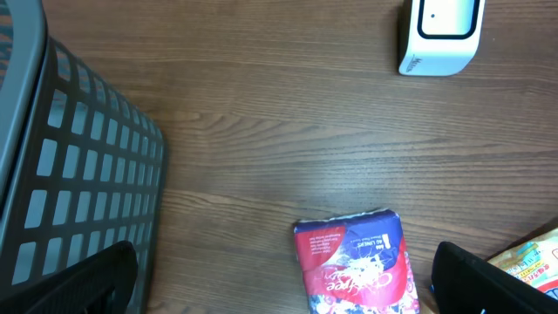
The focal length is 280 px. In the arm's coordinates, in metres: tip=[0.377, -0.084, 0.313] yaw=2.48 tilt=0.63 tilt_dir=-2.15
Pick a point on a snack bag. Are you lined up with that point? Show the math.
Snack bag: at (351, 248)
Going straight down, the gripper lands at: (291, 219)
Error right in the image: about 0.075 m
Error up in the image: about -0.031 m
Image right, in the arm's axes = (cos(yaw), sin(yaw)) = (cos(2.48), sin(2.48)) = (-0.789, 0.614)
Image up, in the arm's axes = (-sin(yaw), cos(yaw)) = (-0.614, -0.789)
Move = error right * image right + error up * image up = 0.075 * (-0.789, 0.614) + (-0.031) * (-0.614, -0.789) = (-0.040, 0.071) m
New position = tip + move = (0.377, -0.084) + (-0.040, 0.071) = (0.337, -0.013) m
Length of the move = sqrt((-0.040)^2 + 0.071^2) = 0.081 m
Lined up (within 0.02 m)? 0.081 >= 0.02, so no
